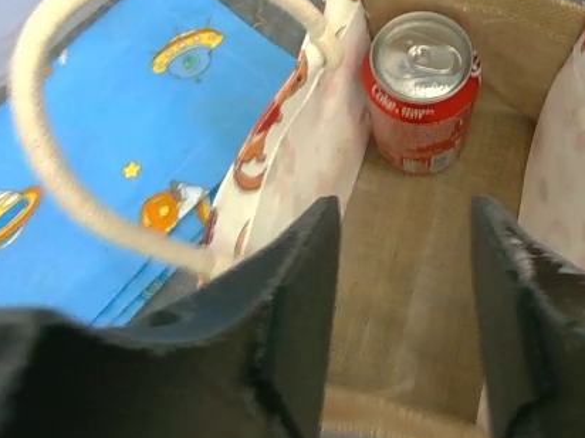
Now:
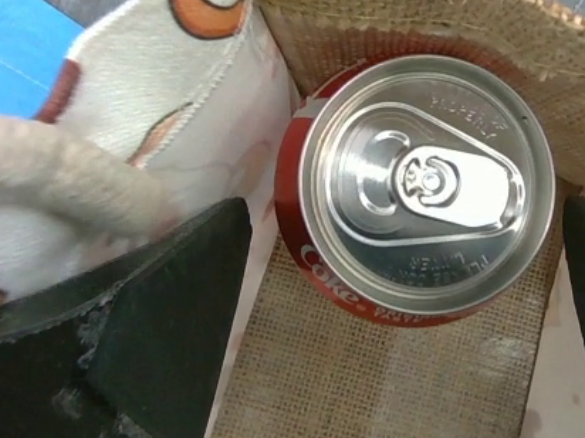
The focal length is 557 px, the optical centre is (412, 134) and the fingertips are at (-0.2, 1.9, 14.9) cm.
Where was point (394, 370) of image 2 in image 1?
[437, 208]
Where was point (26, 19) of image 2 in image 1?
[248, 39]
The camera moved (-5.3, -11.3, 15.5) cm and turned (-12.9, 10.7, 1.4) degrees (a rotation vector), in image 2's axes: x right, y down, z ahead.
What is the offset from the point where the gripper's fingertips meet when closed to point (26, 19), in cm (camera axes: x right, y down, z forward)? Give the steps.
Match in image 1: (248, 39)
Lens distortion: small
Without the rotation = (248, 39) rotated by (12.9, -10.7, -1.4) degrees = (105, -106)
Shift in y = -106 - 19 = -125 px
Pixels from centre = -106 - 134 = -240 px
Depth = (focal length * move down - pixels from centre * move ahead) / shift = (557 * (-11.3) - (-240) * 15.5) / (-125) = (-6294.1 - (-3720)) / (-125) = -2574.1 / (-125) = 20.6 cm
Right of the camera ≈ -14.5 cm
Down from the camera ≈ -4.4 cm
Offset = (right, down, depth) - fingertips = (-14.5, -4.4, 20.6) - (-0.2, 1.9, 14.9) = (-14.3, -6.3, 5.7) cm
Would the fingertips close on that exact spot? no
